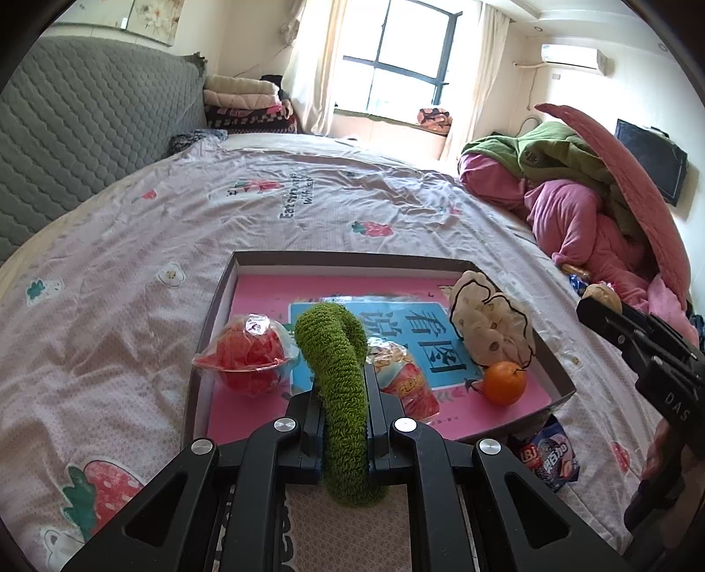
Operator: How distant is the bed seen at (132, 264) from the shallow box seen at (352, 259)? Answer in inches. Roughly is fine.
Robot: Close to 11 inches.
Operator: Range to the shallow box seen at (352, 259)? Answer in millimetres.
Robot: Roughly 313 millimetres from the viewpoint.
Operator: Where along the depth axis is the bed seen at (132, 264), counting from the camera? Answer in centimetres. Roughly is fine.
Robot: I'd estimate 26 centimetres.
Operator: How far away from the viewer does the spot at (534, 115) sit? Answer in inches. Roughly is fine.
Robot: The depth is 81 inches.
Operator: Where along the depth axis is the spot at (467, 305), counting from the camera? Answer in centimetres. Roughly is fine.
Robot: It's roughly 23 centimetres from the lens.
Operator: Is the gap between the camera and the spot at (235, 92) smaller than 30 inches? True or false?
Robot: False
